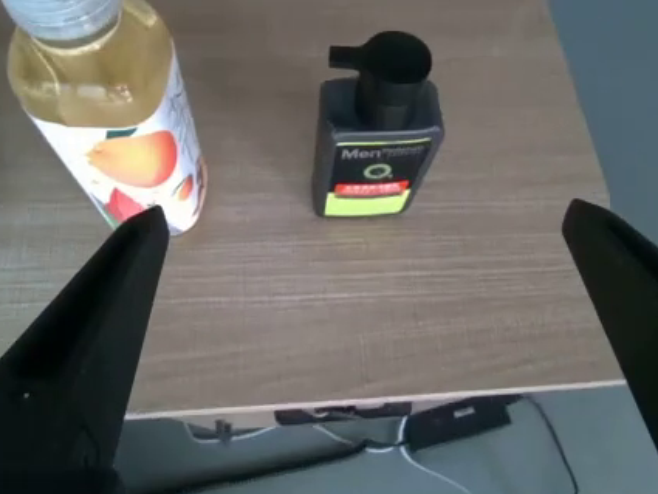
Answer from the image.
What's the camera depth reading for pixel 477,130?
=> roughly 15.3 inches
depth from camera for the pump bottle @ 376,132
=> roughly 9.9 inches
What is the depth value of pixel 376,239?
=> roughly 13.7 inches
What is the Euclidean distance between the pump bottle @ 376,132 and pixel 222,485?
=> roughly 35.0 inches
